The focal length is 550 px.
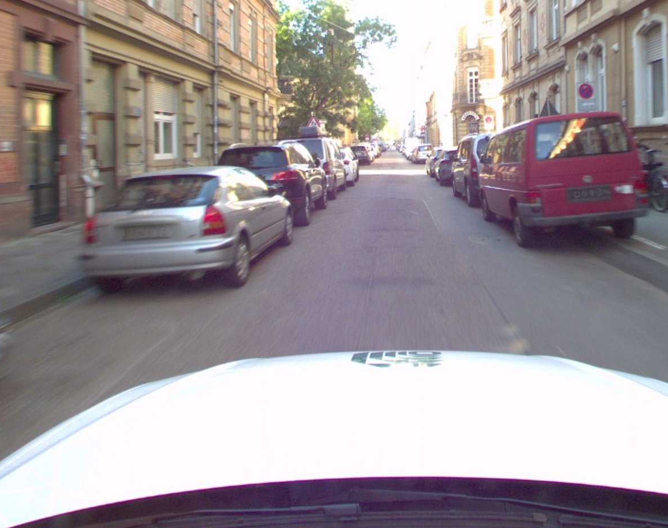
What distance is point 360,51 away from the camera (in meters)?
38.8

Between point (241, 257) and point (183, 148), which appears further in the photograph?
point (183, 148)

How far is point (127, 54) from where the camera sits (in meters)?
12.8

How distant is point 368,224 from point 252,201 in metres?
4.40

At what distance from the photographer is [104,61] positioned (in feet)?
40.7

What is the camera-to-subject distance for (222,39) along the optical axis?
62.2 feet

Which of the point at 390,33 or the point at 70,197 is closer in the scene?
the point at 70,197

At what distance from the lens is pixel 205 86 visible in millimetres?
18417

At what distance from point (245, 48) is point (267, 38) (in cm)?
421

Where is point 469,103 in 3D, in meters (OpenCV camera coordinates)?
(10.71, -12.28, 41.07)

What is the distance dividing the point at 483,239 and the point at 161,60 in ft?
34.4

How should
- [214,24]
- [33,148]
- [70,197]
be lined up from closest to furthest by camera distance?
[33,148]
[70,197]
[214,24]

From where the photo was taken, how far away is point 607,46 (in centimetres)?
1280

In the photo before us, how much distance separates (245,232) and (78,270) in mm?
2149

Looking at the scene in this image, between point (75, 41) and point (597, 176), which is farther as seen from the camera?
point (75, 41)

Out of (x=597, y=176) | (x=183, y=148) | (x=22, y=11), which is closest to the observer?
(x=597, y=176)

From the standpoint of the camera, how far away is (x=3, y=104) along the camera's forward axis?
906 centimetres

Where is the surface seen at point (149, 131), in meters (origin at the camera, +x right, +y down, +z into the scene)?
(-4.85, -3.47, 14.77)

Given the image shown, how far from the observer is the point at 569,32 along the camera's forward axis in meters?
15.4

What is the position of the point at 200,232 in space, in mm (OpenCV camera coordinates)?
(-1389, -359, 6065)

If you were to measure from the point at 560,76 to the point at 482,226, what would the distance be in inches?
392

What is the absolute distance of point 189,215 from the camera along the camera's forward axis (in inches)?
237

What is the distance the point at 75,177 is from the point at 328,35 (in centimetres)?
3038
